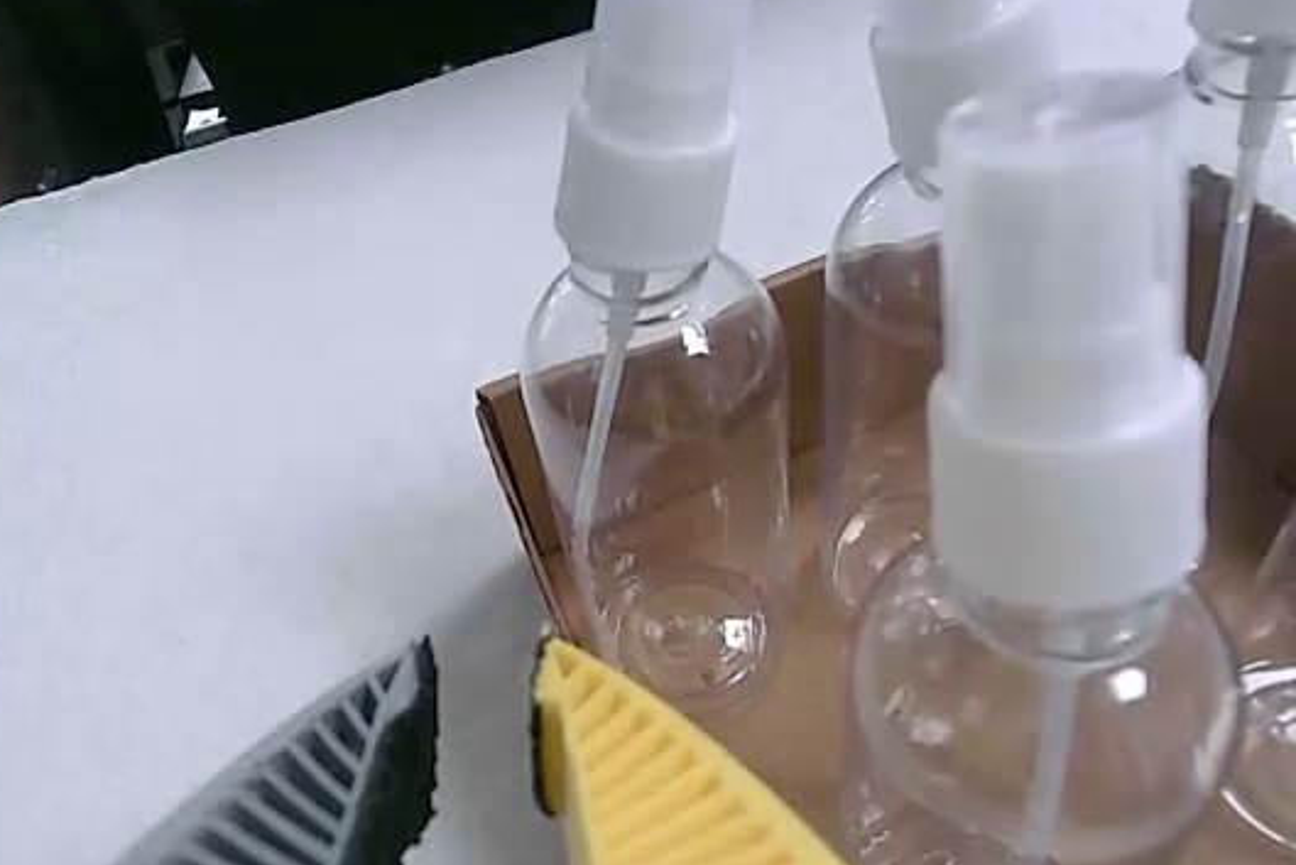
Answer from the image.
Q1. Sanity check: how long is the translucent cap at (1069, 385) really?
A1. Roughly 44 mm.

